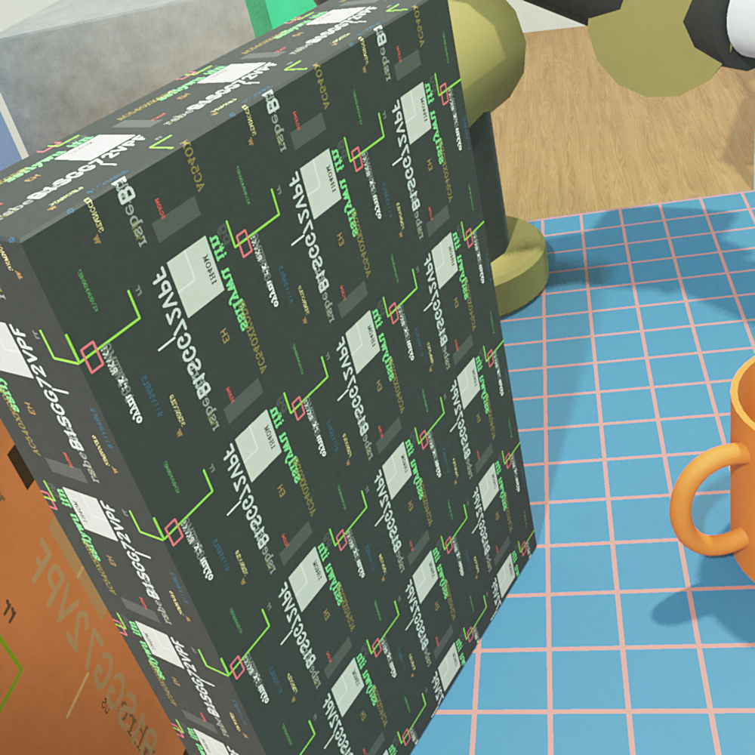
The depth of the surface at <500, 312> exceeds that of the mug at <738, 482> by 269 mm.
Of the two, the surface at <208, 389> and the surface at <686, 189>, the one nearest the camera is the surface at <208, 389>.
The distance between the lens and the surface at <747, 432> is 400 mm.
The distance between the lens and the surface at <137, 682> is 696 mm.
